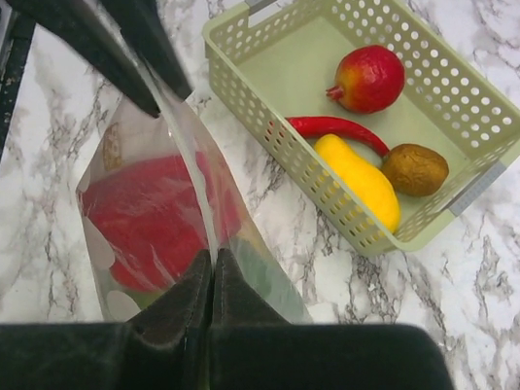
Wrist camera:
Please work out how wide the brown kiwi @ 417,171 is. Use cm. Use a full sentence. The breadth of the brown kiwi @ 417,171 is about 6 cm.
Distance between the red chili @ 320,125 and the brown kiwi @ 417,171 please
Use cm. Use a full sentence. The estimated distance from the brown kiwi @ 417,171 to the red chili @ 320,125 is 11 cm.
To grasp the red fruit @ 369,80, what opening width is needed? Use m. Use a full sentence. The real width of the red fruit @ 369,80 is roughly 0.07 m.
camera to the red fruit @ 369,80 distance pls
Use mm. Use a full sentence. The range from the camera to the red fruit @ 369,80 is 400 mm.
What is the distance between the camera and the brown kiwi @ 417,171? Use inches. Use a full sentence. From the viewpoint of this photo, the brown kiwi @ 417,171 is 15 in away.
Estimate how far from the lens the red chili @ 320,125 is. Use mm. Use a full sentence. The z-distance from the camera to the red chili @ 320,125 is 416 mm.
